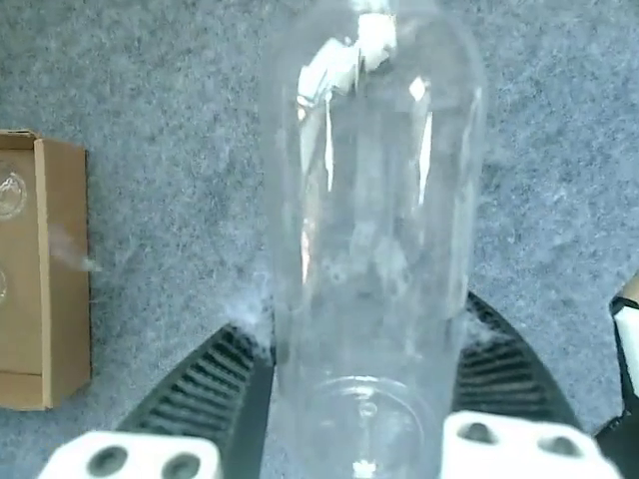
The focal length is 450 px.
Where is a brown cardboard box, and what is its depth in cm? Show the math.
Pixel: (55, 268)
Edges: (45, 139), (45, 408)
Span in the image = 408 - 139 = 269 px
Actual span ≈ 16.2 cm
Depth = focal length * actual span / span in the image = 450 * 16.2 / 269 = 27.1 cm
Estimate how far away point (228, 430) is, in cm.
8.5
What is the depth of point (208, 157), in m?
0.280
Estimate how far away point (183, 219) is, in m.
0.286
